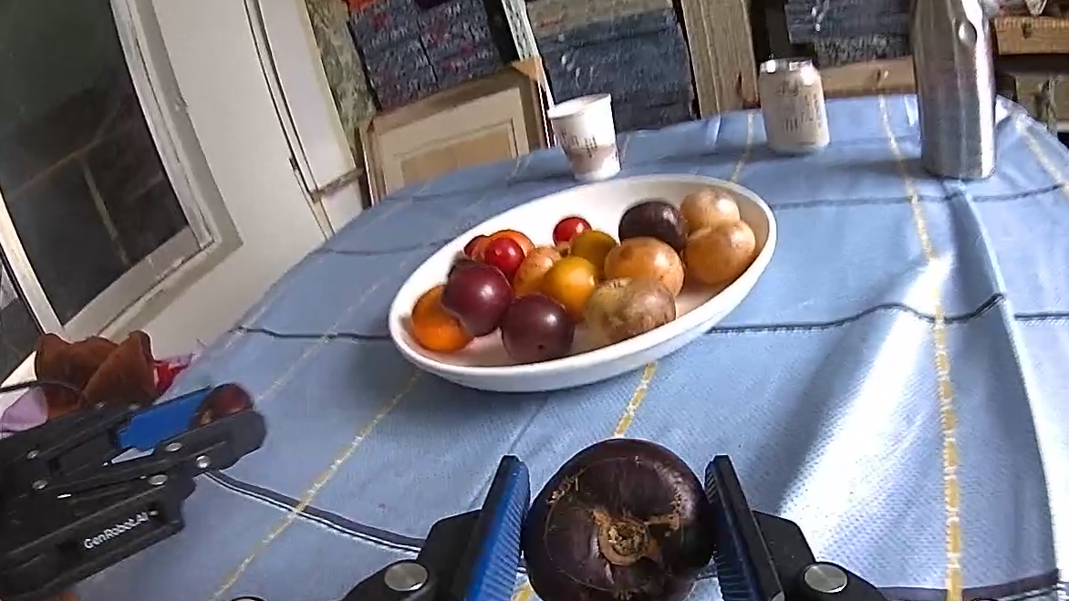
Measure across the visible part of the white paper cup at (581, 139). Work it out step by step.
Real size ~ 6.4 cm
Edge pixels: (557, 143), (615, 135)
Size in the image = sqrt((615 - 557)**2 + (143 - 135)**2) = 59 px
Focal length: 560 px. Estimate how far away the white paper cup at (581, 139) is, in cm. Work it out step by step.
Depth = focal length * real size / size in the image = 560 * 6.4 / 59 = 60.7 cm
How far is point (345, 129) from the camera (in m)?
1.568
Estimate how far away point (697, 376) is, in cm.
28.2
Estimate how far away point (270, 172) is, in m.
1.345
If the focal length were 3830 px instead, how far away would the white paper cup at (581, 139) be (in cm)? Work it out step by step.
Depth = focal length * real size / size in the image = 3830 * 6.4 / 59 = 415.5 cm
